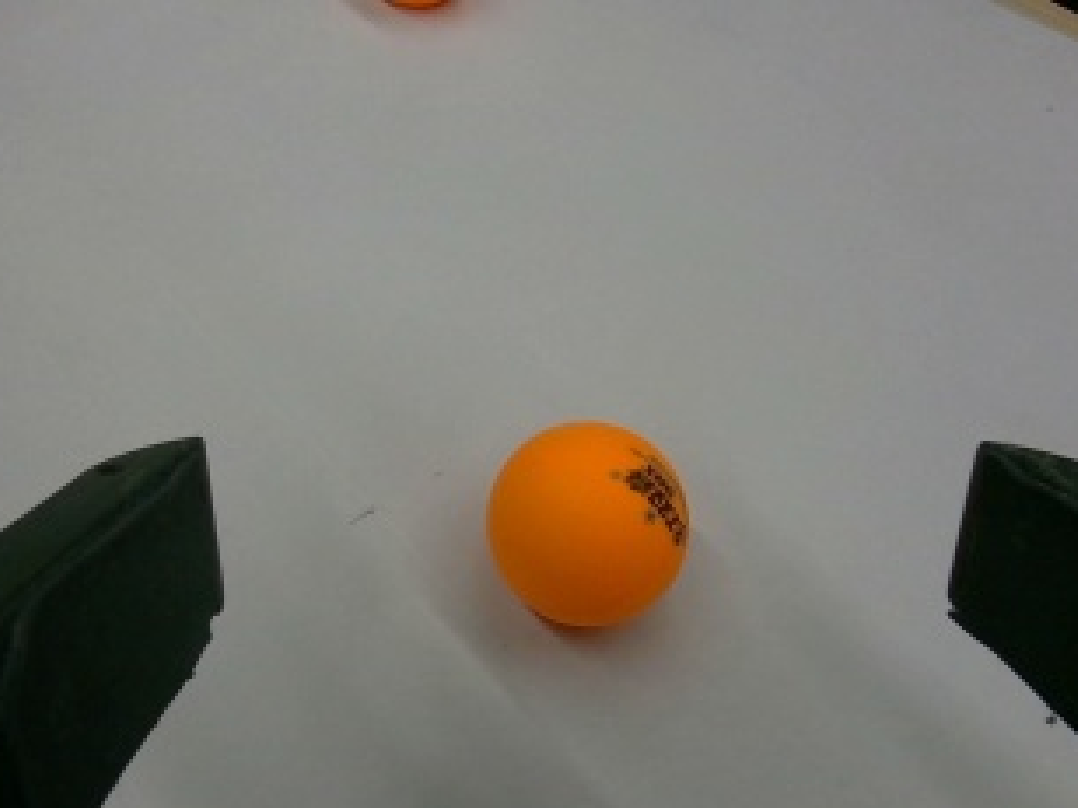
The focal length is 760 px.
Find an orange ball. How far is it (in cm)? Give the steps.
Location: (589, 515)
Endpoints: (588, 424), (588, 624)
Span in pixels = 624 − 424 = 200 px
Physical span ≈ 3.7 cm
Depth = focal length × physical span ÷ span in pixels = 760 × 3.7 ÷ 200 = 14.1 cm
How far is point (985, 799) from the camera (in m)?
0.151
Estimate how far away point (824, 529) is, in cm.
18.2
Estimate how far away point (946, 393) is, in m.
0.211
